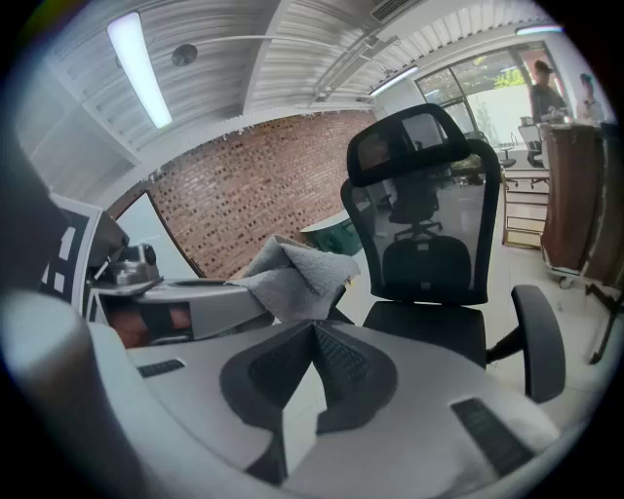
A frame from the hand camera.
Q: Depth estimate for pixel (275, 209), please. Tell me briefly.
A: 186.1 cm from the camera.
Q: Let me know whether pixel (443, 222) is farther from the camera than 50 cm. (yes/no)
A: No.
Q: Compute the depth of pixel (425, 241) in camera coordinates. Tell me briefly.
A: 38.0 cm.
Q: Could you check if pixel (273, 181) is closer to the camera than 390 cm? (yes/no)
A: Yes.
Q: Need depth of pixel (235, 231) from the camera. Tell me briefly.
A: Roughly 165.3 cm.
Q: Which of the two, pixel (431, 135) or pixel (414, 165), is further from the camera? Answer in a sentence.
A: I'd go with pixel (414, 165).
